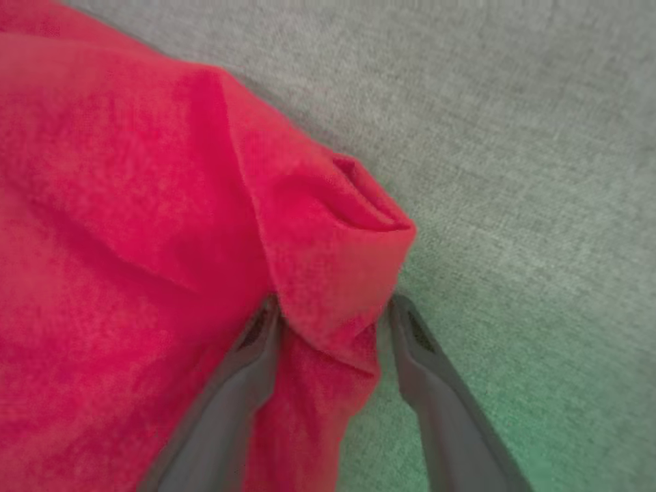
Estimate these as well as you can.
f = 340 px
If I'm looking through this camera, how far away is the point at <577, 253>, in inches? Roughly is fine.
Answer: approximately 3 inches
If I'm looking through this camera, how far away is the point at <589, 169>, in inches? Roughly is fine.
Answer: approximately 3 inches
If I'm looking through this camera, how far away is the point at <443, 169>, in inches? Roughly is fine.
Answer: approximately 3 inches
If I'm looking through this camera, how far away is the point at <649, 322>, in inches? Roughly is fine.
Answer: approximately 3 inches
